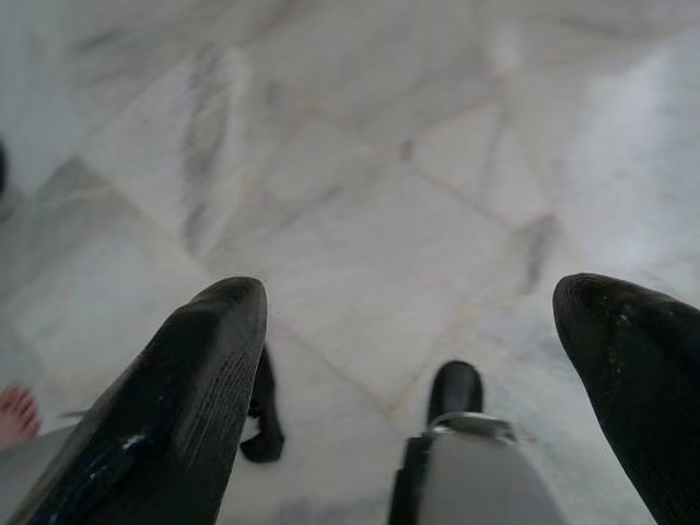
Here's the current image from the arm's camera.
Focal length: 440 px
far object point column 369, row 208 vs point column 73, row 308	point column 73, row 308
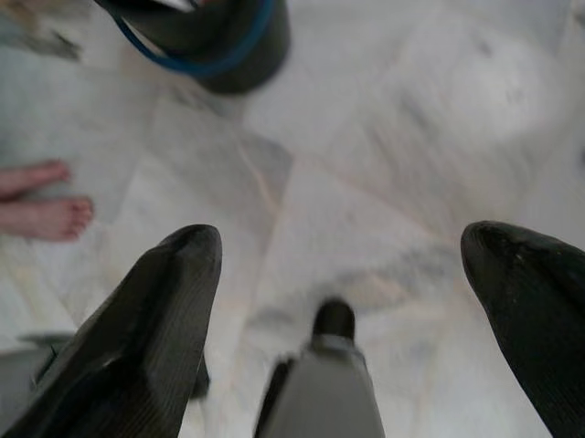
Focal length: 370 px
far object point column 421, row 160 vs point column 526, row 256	point column 421, row 160
